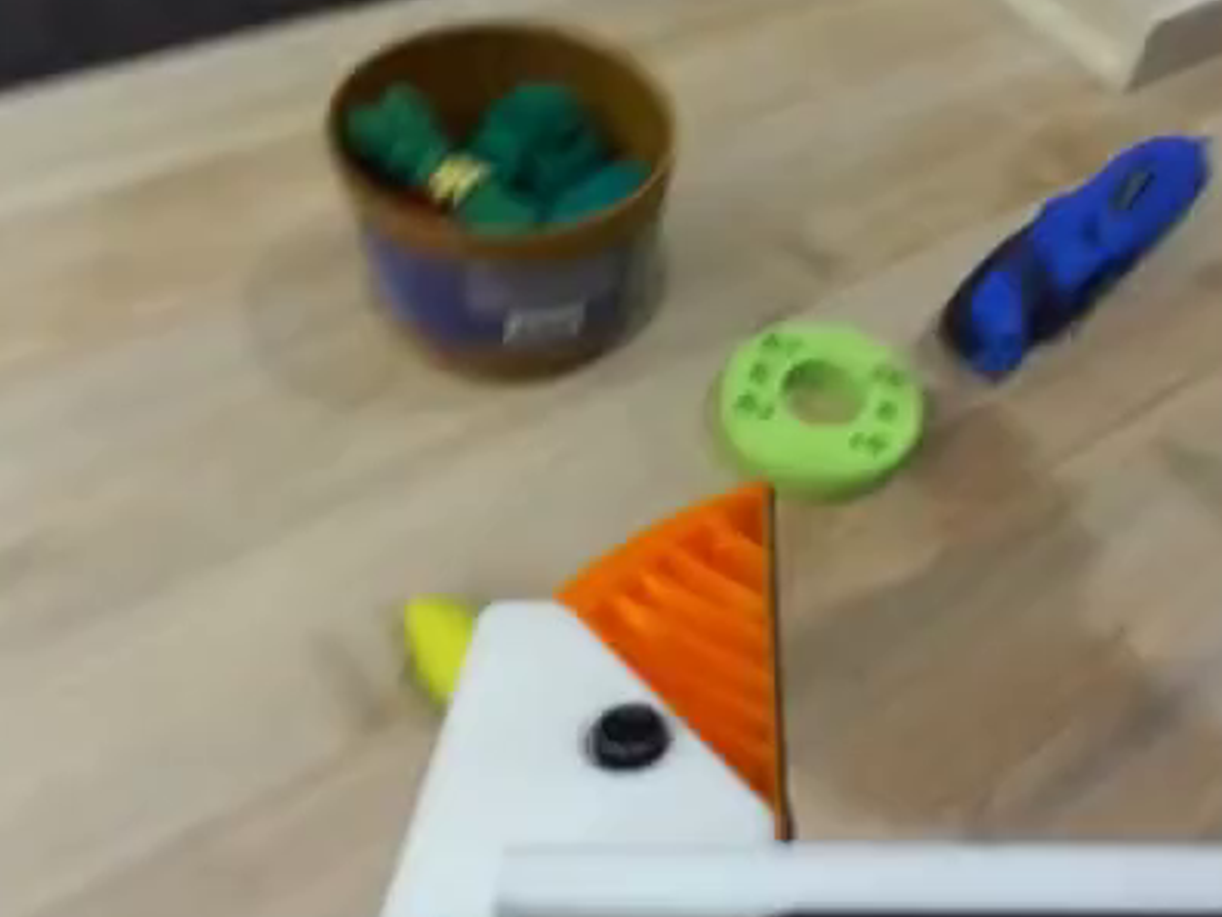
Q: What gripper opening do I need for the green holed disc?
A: My estimate is 9.0cm.
